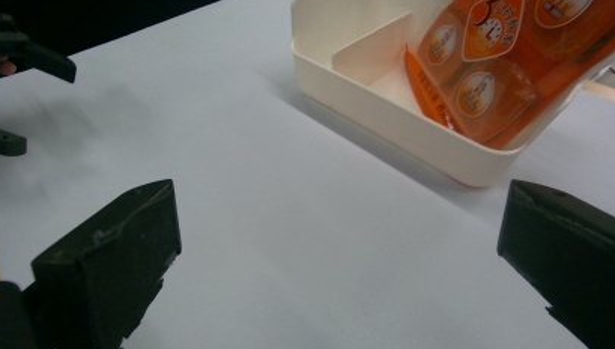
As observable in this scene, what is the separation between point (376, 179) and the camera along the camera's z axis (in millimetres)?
276

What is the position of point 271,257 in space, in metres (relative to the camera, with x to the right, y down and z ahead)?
(-0.026, 0.060, 0.236)

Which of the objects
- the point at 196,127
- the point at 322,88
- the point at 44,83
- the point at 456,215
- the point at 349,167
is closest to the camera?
the point at 456,215

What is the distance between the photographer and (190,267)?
0.772 ft

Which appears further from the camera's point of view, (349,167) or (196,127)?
(196,127)

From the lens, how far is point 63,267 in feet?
0.175

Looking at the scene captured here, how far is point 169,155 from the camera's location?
308mm

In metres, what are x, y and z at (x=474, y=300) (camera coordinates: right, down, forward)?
(0.107, 0.081, 0.209)

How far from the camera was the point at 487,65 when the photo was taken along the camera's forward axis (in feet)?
0.819

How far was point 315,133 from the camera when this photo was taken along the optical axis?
0.317 m

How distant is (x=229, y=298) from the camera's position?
0.718ft

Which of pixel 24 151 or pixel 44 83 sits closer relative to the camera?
pixel 24 151

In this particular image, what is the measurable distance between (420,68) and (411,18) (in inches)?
2.33

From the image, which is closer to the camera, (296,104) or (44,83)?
(296,104)

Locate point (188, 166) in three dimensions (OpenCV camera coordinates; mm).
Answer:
(-108, -8, 299)

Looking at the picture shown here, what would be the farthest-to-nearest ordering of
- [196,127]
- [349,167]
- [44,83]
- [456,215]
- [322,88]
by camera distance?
[44,83], [196,127], [322,88], [349,167], [456,215]

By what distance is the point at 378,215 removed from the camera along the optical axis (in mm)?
253

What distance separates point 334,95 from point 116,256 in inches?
10.40

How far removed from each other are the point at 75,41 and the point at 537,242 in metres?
1.010

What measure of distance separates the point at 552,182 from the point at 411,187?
0.376 feet

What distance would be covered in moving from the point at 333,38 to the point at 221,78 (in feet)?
0.450

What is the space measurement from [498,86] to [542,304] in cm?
15.3

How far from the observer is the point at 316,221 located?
9.94 inches
